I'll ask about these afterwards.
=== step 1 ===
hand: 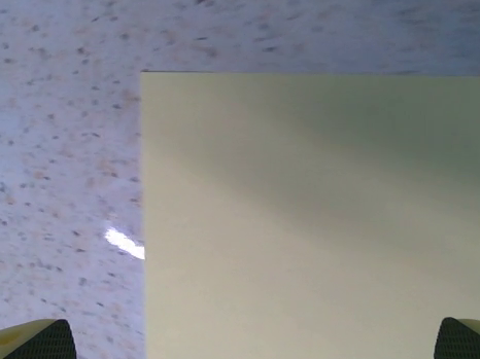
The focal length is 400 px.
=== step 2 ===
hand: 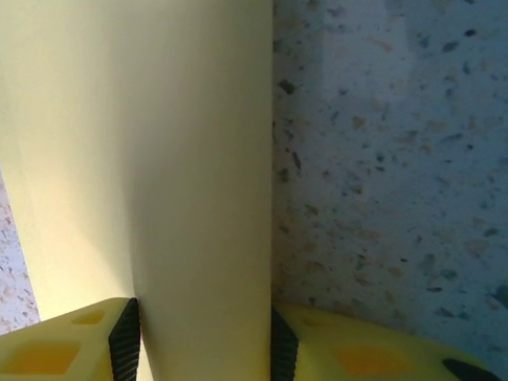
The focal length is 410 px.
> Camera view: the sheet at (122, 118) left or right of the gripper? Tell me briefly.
left
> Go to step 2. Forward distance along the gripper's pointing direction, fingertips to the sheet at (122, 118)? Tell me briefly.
Around 1.1cm to go.
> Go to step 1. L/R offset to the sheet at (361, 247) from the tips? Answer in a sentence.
That's 4.0cm right.
